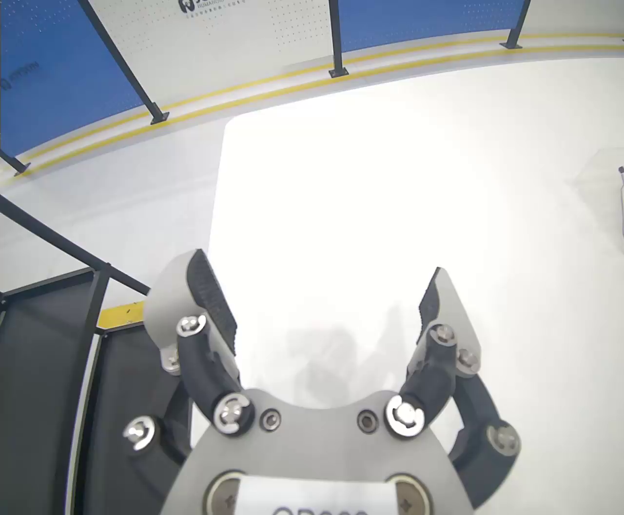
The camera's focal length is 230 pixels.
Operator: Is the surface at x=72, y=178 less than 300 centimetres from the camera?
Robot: yes
